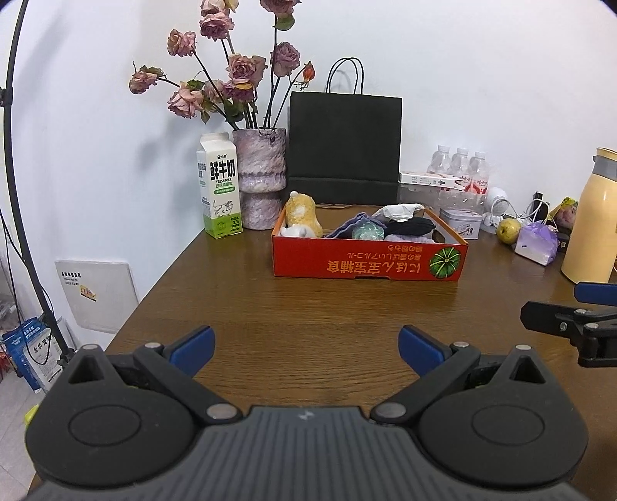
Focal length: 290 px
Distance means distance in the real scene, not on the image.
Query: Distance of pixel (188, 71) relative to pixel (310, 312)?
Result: 69.9 cm.
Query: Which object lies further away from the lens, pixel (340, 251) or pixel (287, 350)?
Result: Pixel (340, 251).
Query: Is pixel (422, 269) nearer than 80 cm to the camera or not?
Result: Yep.
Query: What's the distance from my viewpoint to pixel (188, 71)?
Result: 61.3 cm.
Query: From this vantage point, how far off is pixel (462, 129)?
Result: 66.9 cm.
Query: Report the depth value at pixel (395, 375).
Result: 27.8 cm.
